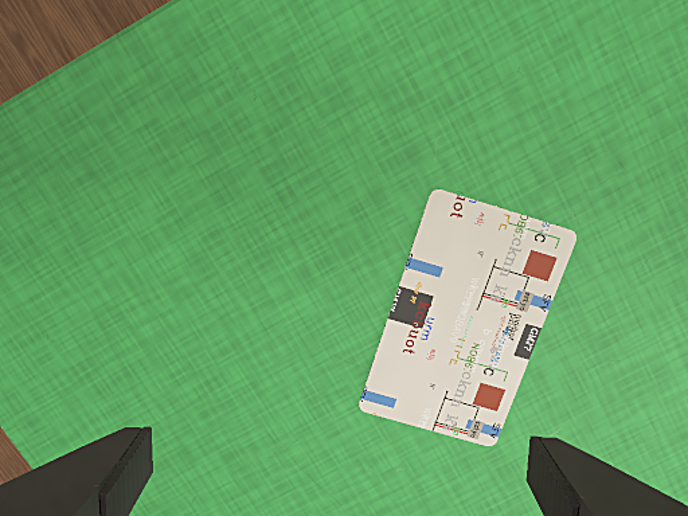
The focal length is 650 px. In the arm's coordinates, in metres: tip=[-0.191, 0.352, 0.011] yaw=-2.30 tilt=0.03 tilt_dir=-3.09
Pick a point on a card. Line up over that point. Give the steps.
Card: pixel (465, 317)
Spot straight below the gripper: (337, 324)
Error right in the image ≈ 0.046 m
Error up in the image ≈ 0.003 m
Image right, in the arm's axes = (cos(yaw), sin(yaw)) = (cos(-2.30), sin(-2.30)) = (-0.666, -0.746)
Image up, in the arm's axes = (-sin(yaw), cos(yaw)) = (0.746, -0.666)
Move = error right × image right + error up × image up = 0.046 × (-0.666, -0.746) + 0.003 × (0.746, -0.666) = (-0.028, -0.036) m
New position = tip + move = (-0.191, 0.352) + (-0.028, -0.036) = (-0.219, 0.316) m
Distance to move = √((-0.028)² + (-0.036)²) = 0.046 m
Lined up already (within 0.02 m)? 0.046 ≥ 0.02, so no
